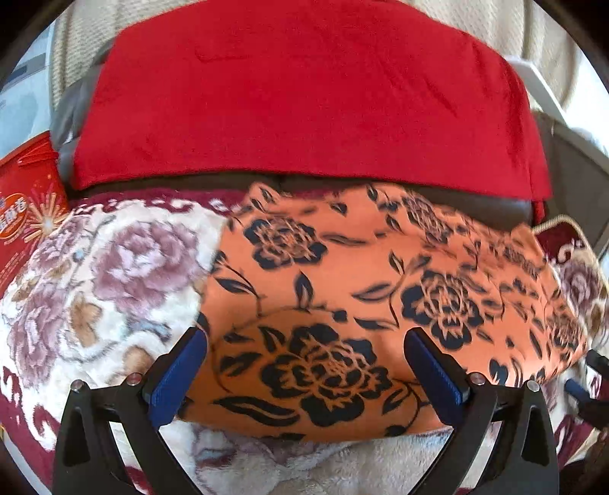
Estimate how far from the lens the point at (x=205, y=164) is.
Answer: Maybe 0.350 m.
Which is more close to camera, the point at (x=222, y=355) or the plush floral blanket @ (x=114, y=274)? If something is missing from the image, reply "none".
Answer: The point at (x=222, y=355) sits closer.
